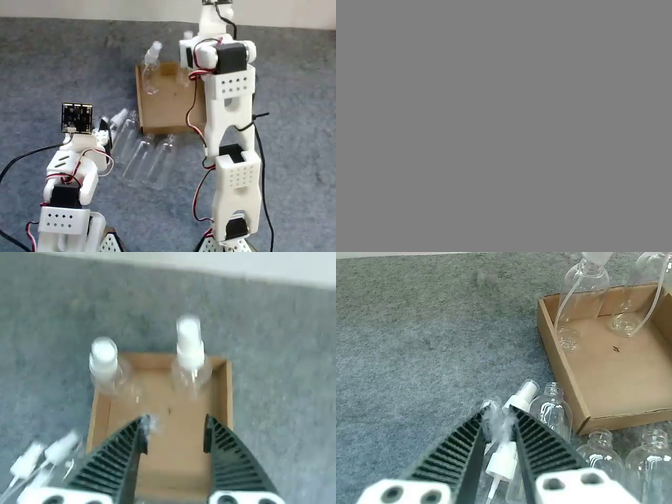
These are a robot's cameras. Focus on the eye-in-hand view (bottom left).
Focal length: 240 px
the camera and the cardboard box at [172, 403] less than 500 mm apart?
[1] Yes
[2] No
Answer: 1
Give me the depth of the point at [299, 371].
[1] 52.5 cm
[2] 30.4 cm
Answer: 2
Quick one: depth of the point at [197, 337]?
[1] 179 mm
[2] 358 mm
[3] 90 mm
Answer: 1
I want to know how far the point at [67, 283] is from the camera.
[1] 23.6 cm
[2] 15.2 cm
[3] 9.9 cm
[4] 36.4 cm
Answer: 4
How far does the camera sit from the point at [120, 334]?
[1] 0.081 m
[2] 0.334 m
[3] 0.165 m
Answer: 2
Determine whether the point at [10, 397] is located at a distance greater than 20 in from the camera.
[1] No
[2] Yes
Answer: 1
